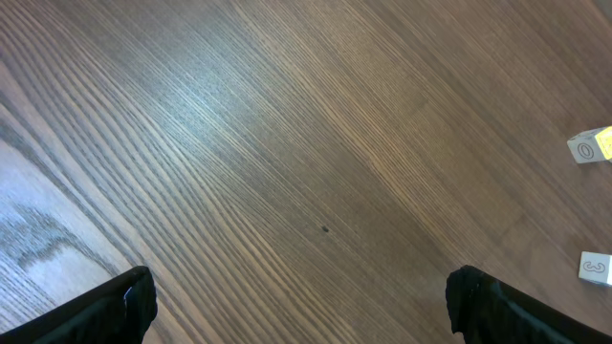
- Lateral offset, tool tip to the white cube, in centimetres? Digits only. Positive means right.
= 31.1
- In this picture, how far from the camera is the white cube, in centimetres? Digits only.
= 33.2
